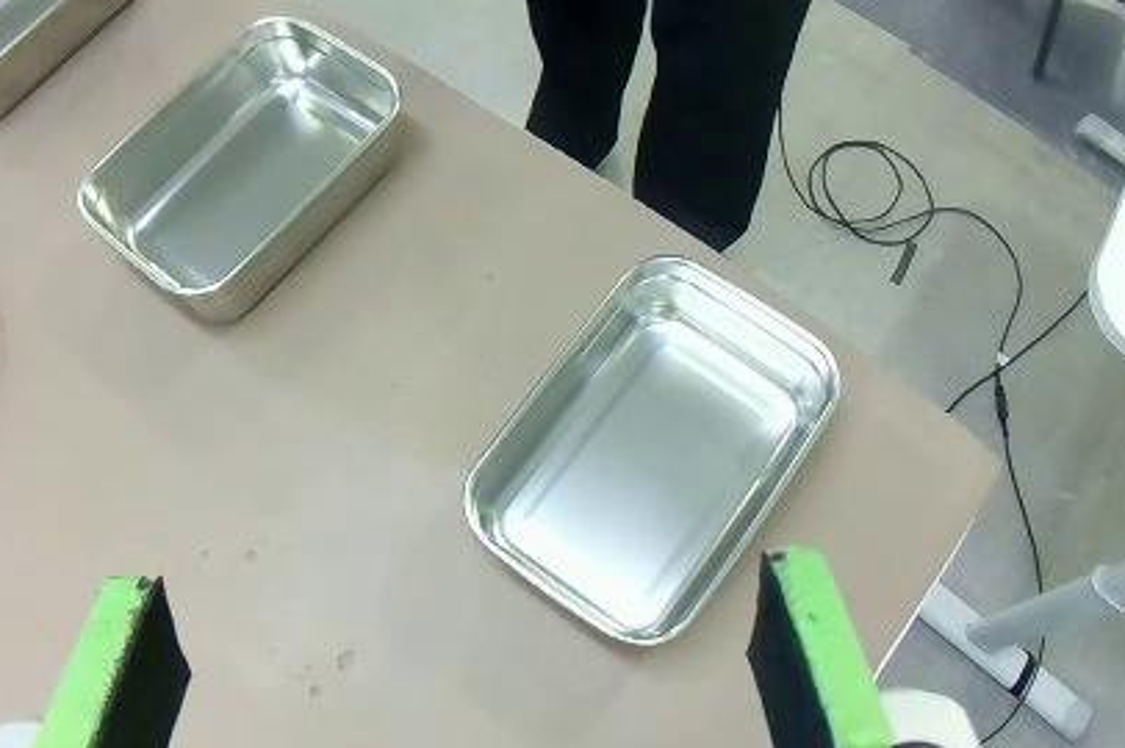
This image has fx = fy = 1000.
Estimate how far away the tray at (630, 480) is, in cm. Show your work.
Real size: about 13.7 cm
Edges: (550, 371), (759, 523)
Size in pixels = sqrt((759 - 550)^2 + (523 - 371)^2) = 258 px
Distance from the camera = focal length * real size / size in pixels = 1000 * 13.7 / 258 = 53.1 cm
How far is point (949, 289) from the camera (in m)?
1.519
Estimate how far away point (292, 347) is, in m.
0.575
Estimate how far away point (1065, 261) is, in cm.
151.1
